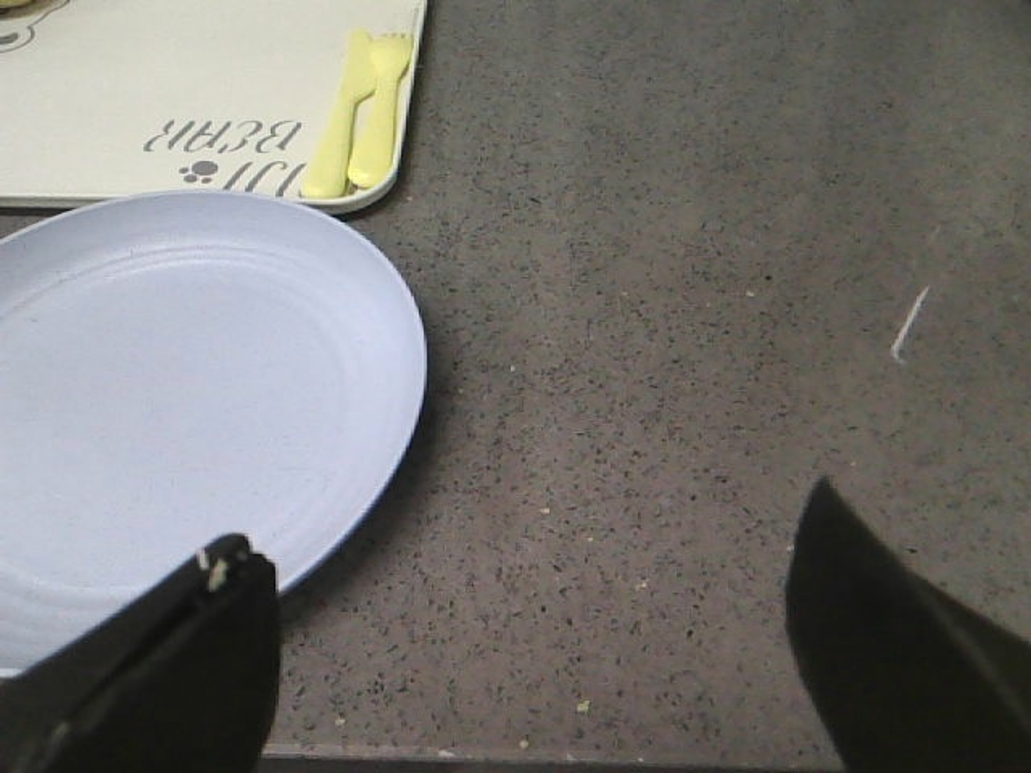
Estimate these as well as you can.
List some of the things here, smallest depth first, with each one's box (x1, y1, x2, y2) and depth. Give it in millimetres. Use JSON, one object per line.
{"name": "white plate", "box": [0, 192, 425, 675], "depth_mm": 351}
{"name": "yellow plastic fork", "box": [301, 31, 377, 198], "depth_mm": 419}
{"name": "yellow plastic fork", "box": [348, 34, 412, 188], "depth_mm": 426}
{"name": "white tray", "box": [0, 0, 425, 213], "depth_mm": 471}

